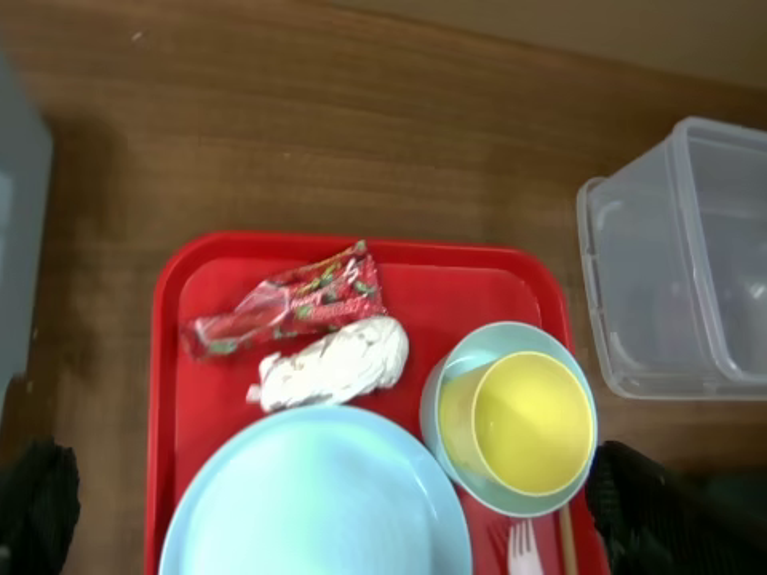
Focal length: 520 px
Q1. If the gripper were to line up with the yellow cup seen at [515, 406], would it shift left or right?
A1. right

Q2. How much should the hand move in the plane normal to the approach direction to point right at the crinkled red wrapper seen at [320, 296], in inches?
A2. left: 0.3 / down: 3.2

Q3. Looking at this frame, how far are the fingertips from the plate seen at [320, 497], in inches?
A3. 9.4

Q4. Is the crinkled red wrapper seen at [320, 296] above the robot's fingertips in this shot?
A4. yes

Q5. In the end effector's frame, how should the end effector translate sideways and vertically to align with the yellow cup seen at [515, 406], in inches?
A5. right: 4.0 / down: 4.4

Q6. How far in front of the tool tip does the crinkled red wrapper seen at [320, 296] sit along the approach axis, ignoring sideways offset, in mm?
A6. 233

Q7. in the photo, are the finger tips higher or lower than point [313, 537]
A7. higher

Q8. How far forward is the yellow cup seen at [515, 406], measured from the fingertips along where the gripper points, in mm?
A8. 157

